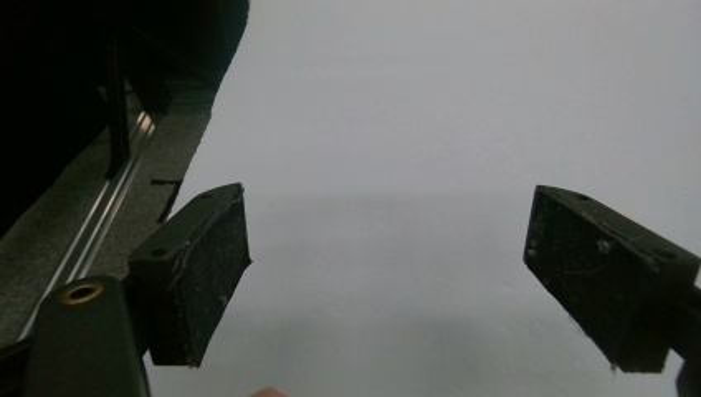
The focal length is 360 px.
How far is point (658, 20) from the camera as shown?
27.3cm

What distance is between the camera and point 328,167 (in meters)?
0.197

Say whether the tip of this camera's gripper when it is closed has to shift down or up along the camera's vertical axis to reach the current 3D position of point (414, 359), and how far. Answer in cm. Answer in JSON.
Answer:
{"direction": "down", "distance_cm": 5.4}

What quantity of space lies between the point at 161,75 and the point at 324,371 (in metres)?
1.095

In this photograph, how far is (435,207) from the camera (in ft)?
0.578

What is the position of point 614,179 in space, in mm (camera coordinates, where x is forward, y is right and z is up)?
(178, 133, 9)

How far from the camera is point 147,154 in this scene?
93.2cm

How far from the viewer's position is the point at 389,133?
211 mm

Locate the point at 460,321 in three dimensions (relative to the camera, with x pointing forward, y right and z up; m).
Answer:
(0.140, 0.044, -0.049)

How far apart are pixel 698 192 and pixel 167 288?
0.227 meters

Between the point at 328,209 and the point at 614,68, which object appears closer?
the point at 328,209

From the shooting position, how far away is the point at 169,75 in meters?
1.026

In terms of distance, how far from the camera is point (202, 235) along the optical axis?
7.6cm

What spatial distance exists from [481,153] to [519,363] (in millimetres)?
109

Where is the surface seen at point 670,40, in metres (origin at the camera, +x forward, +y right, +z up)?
(0.255, 0.230, 0.113)

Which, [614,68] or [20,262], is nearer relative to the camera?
[614,68]

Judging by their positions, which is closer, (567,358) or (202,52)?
(567,358)

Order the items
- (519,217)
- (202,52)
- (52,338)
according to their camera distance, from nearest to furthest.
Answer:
(52,338), (519,217), (202,52)

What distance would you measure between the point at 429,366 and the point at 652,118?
0.196 meters

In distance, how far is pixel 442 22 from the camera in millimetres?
288

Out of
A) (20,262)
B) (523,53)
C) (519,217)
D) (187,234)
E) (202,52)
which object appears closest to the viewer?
(187,234)

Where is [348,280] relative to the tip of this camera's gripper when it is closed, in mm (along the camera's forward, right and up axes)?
(44, -11, -29)

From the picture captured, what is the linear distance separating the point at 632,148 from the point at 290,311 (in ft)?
0.644

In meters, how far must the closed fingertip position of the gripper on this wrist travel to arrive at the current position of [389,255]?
0.054

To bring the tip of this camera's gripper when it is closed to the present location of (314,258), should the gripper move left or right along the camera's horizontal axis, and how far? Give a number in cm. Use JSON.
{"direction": "left", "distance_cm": 2.6}

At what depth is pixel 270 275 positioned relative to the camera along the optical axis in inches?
6.29

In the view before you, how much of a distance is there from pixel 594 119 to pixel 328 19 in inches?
8.45
